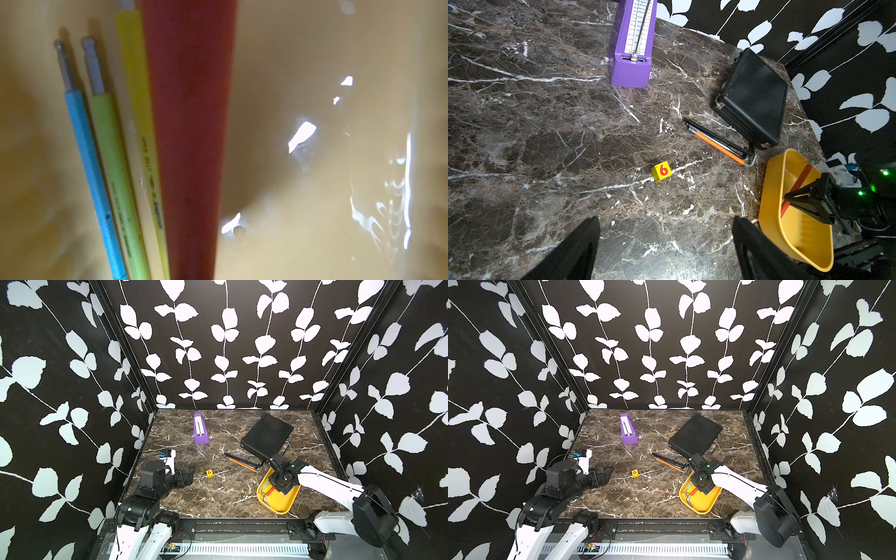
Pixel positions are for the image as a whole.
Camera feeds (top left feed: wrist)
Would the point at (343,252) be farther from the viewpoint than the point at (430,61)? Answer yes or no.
yes
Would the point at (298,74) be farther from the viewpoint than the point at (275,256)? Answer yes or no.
no
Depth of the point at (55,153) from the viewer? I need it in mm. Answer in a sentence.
From the viewpoint of this photo, the point at (55,153) is 97 mm away.
